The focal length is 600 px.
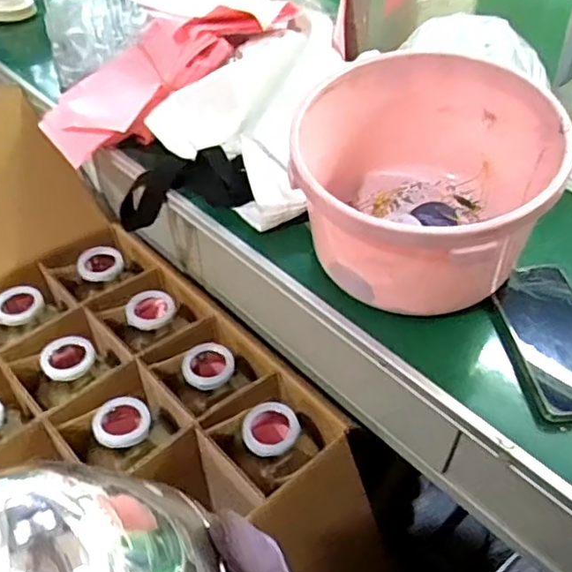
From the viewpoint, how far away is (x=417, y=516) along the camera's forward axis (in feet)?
2.643

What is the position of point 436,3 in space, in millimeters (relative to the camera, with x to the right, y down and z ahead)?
(210, -394, 848)

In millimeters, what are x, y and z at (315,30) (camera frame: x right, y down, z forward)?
(35, -303, 723)

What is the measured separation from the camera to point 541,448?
0.477m

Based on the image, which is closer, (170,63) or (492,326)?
(492,326)

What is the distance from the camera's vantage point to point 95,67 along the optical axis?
811mm

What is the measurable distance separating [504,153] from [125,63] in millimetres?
480

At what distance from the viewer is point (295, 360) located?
70.4cm

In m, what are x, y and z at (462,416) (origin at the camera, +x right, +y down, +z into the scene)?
(0.139, 0.102, 0.467)

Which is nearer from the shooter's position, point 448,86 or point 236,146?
point 448,86

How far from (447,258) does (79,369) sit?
0.438 meters

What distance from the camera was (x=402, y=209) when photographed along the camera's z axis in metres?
0.617

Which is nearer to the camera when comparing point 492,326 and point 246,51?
point 492,326

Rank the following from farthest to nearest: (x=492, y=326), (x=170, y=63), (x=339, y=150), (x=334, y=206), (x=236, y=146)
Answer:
1. (x=170, y=63)
2. (x=236, y=146)
3. (x=339, y=150)
4. (x=492, y=326)
5. (x=334, y=206)

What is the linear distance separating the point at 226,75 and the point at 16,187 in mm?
328

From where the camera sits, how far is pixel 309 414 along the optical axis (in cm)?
67.1

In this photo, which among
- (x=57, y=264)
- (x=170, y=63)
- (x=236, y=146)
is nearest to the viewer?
(x=236, y=146)

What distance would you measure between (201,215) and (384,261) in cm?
24.2

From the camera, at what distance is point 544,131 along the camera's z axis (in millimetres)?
508

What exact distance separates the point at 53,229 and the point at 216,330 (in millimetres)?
277

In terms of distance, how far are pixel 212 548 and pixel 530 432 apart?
0.313 meters

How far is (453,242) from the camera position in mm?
423

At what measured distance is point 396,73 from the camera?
572 mm
